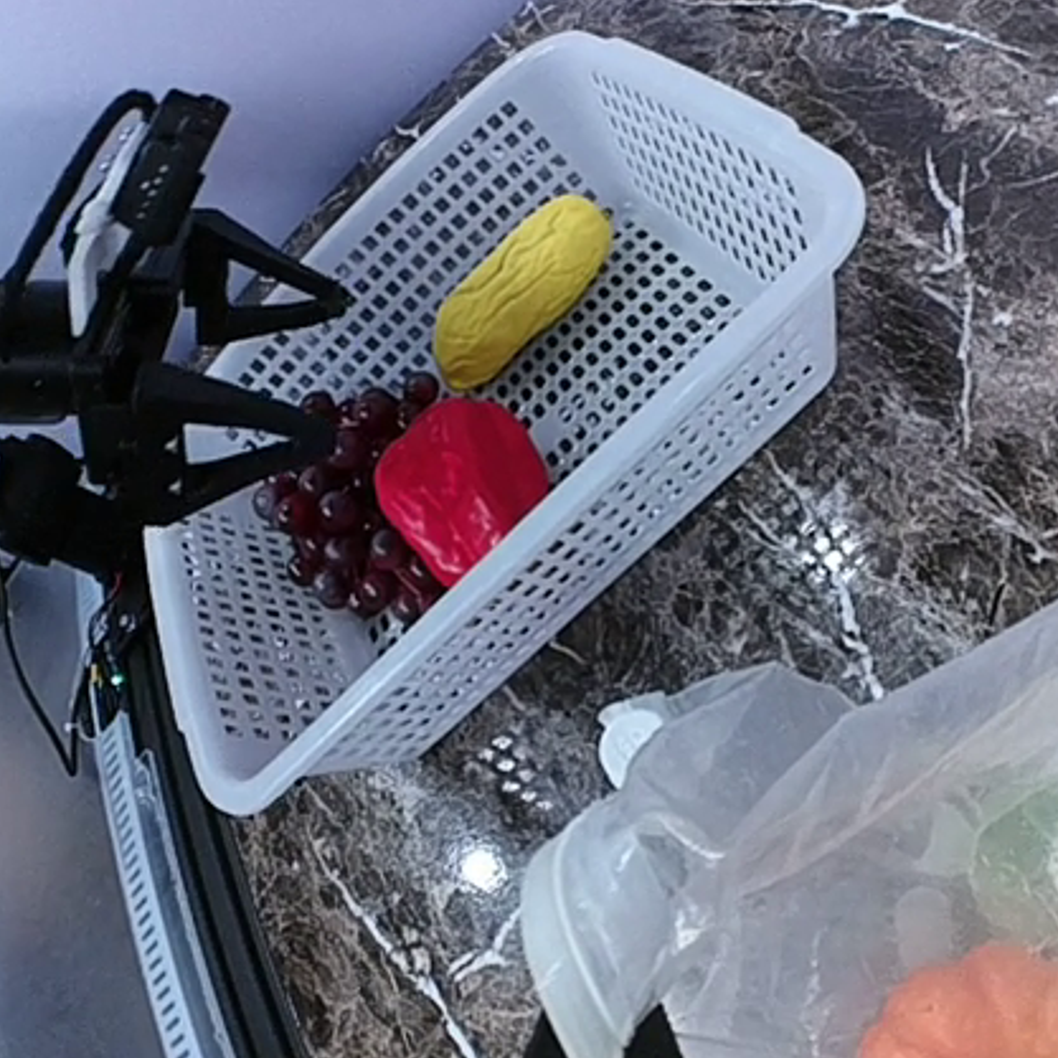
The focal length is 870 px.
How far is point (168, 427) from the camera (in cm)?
27.3
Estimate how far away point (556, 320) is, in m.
0.46
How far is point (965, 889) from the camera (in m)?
0.22
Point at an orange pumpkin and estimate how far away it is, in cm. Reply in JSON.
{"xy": [1011, 1023], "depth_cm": 19.5}
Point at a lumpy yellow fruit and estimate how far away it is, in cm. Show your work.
Location: (541, 267)
Edges: (442, 369), (600, 211)
Size in the image = √((600 - 442)² + (369 - 211)²) = 223 px
Real size ≈ 11.6 cm
Distance from the camera = focal length · real size / size in the image = 870 · 11.6 / 223 = 45.3 cm
